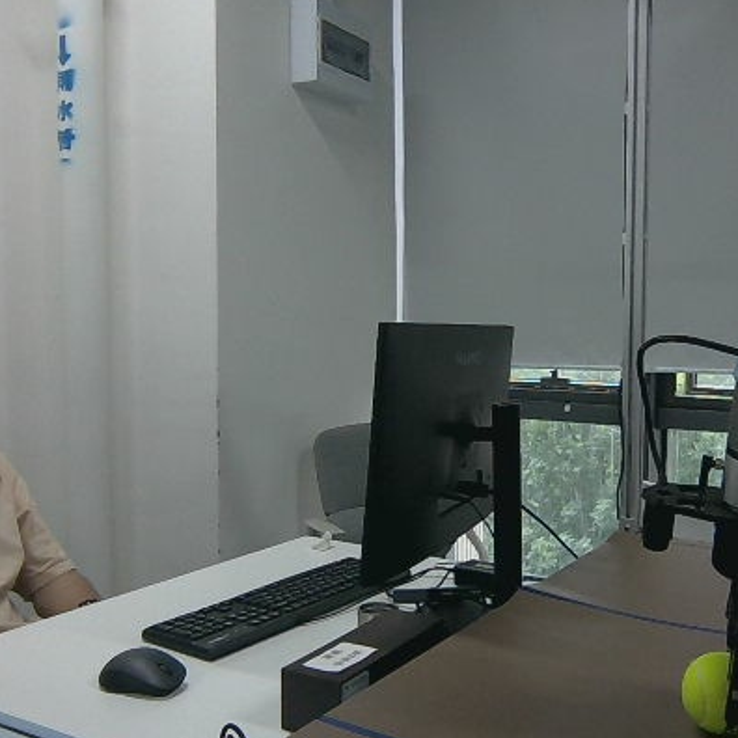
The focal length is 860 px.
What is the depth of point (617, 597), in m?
1.097
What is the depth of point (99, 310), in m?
2.366
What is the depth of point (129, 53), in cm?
231.5
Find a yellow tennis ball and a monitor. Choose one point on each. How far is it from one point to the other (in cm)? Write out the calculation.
Yellow tennis ball: pixel (705, 679), depth: about 73.3 cm
Monitor: pixel (444, 440), depth: about 118.9 cm
Offset in the image plane: about 29.9 cm
Depth offset = 118.9 - 73.3 = 45.6 cm
Straight-line distance = sqrt(offset in the image plane^2 + depth offset^2) = sqrt(29.9^2 + 45.6^2) = 54.5 cm
